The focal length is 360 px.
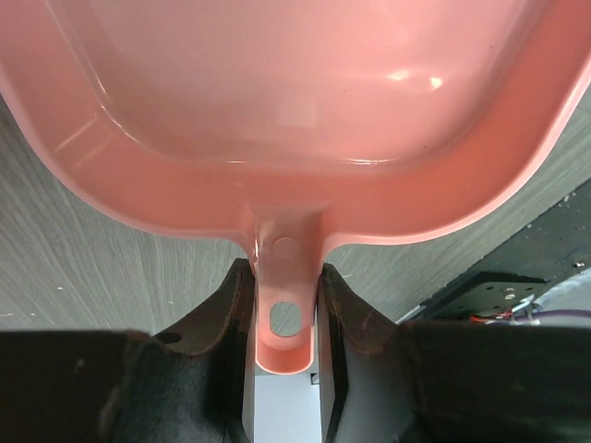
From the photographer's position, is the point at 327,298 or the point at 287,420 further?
the point at 287,420

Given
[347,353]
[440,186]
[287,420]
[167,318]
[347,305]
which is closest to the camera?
[347,353]

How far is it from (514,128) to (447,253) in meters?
0.16

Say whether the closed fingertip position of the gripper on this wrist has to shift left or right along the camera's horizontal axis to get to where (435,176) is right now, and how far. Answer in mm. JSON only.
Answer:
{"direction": "right", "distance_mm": 50}

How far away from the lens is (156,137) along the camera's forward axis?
0.12 m

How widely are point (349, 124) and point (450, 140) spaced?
3.4cm

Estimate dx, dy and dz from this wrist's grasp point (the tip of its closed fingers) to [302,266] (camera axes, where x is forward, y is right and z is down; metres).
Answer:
(-0.025, 0.005, -0.004)

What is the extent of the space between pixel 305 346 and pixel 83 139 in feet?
0.36

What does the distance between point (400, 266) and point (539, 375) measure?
0.23 m

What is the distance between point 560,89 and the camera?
85 millimetres

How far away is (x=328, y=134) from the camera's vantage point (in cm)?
12.2

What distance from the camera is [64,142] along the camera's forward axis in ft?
0.33

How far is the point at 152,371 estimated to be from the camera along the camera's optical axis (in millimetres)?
42

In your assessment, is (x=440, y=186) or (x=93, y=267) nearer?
(x=440, y=186)

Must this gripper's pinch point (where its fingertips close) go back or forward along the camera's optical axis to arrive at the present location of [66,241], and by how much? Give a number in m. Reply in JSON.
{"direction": "forward", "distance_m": 0.043}

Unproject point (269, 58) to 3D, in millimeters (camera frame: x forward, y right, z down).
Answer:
(105, -8, -48)

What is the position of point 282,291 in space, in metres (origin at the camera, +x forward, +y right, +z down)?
(0.132, -0.005, 0.025)

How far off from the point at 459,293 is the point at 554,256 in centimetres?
7.9

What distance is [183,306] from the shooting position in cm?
28.2

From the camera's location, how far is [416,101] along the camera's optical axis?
115 millimetres

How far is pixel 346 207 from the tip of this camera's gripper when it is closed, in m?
0.04

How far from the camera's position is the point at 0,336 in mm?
33

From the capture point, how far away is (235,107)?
0.379ft

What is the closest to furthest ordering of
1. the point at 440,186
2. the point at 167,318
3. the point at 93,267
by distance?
1. the point at 440,186
2. the point at 93,267
3. the point at 167,318

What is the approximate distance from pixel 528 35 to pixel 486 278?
0.24 meters

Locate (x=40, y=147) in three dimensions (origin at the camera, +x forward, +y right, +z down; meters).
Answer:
(0.093, -0.067, -0.020)

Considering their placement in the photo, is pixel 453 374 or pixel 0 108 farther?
pixel 0 108
